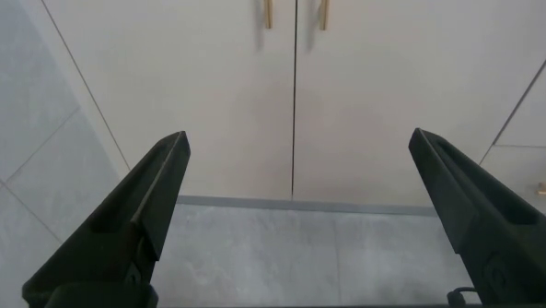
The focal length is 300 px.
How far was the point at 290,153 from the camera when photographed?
651 mm

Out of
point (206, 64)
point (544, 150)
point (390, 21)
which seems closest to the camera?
point (390, 21)

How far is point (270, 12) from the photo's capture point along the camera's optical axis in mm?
431

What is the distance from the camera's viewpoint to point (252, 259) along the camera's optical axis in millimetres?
760

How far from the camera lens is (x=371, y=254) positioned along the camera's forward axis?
76.4 centimetres

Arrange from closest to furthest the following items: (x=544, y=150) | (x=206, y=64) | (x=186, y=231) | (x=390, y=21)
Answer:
(x=390, y=21), (x=206, y=64), (x=544, y=150), (x=186, y=231)

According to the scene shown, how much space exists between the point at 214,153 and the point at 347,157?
0.29 m

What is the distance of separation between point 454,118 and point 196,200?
676mm

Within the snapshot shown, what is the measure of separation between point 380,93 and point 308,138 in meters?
0.17

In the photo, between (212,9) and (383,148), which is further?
(383,148)

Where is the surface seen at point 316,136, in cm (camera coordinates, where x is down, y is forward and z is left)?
(-3.5, 61.5, -8.9)

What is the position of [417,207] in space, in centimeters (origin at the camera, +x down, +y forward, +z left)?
(14.4, 81.4, -39.6)

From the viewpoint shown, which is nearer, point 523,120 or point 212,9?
point 212,9

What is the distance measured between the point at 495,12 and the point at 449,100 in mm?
155

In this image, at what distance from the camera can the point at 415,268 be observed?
0.73 m

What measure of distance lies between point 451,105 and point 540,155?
10.25 inches

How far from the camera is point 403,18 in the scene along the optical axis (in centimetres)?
44.1

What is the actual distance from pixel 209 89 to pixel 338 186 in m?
0.37

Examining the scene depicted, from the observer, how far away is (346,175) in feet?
2.26

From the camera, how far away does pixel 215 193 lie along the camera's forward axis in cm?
75.7

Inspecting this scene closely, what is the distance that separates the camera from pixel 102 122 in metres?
0.62

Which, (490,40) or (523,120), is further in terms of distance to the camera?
(523,120)

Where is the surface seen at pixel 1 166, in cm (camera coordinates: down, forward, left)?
(1.8, 45.0, 40.2)
